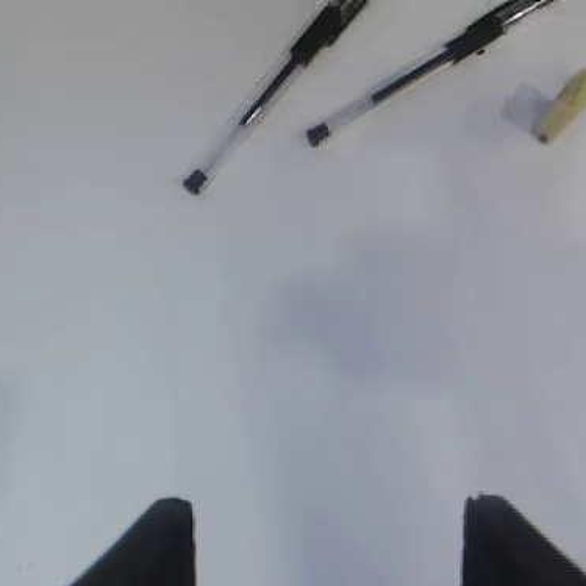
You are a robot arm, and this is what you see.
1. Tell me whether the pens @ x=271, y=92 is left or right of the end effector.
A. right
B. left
B
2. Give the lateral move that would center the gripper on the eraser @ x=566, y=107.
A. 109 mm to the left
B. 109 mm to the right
B
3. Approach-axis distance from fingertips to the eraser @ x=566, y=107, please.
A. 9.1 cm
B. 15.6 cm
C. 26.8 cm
C
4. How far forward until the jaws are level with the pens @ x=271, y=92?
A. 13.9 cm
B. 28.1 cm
B
